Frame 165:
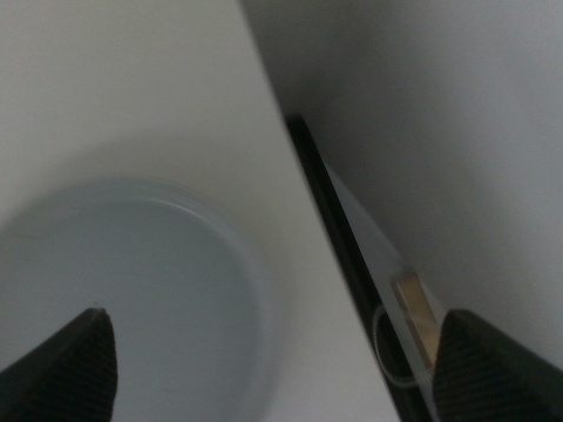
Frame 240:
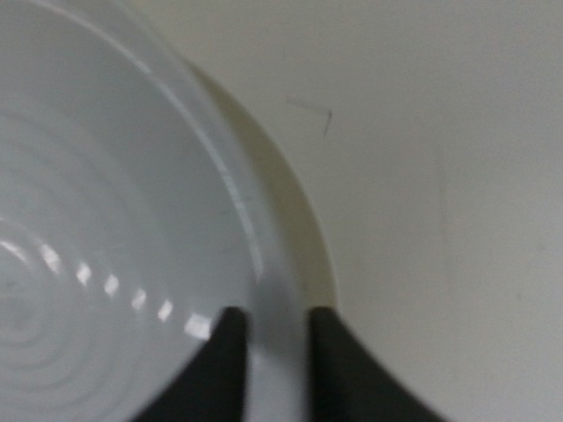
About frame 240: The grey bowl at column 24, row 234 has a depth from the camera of one hundred forty-eight millimetres.
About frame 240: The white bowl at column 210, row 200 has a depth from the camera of one hundred thirty-nine millimetres.
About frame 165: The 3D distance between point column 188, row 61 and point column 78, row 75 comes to sixty-eight millimetres.
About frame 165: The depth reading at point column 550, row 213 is four hundred eight millimetres.
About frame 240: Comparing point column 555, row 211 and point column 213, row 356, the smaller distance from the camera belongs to point column 213, row 356.
